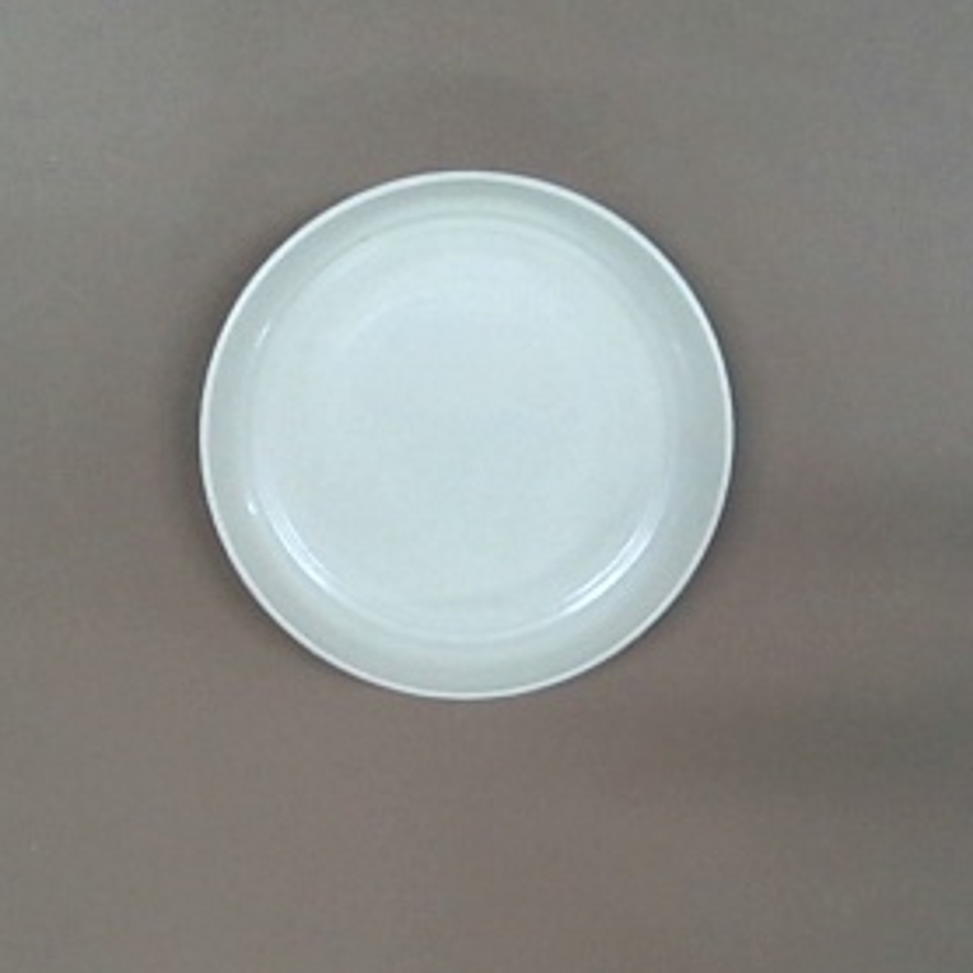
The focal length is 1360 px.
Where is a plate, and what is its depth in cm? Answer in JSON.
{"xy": [463, 386], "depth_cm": 51.7}
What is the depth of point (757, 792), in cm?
57.0
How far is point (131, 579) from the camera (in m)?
0.544
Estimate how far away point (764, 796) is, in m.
0.570
